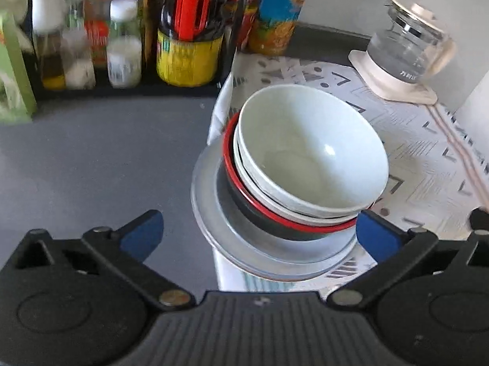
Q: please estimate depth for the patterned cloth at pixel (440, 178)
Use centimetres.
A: 50.0 centimetres.
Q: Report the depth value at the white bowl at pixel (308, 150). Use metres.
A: 0.342 metres.
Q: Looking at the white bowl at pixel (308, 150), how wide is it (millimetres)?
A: 153 millimetres.
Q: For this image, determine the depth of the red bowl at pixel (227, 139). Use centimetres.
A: 27.7 centimetres.
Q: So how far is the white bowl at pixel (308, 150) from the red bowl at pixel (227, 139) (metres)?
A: 0.109 metres.
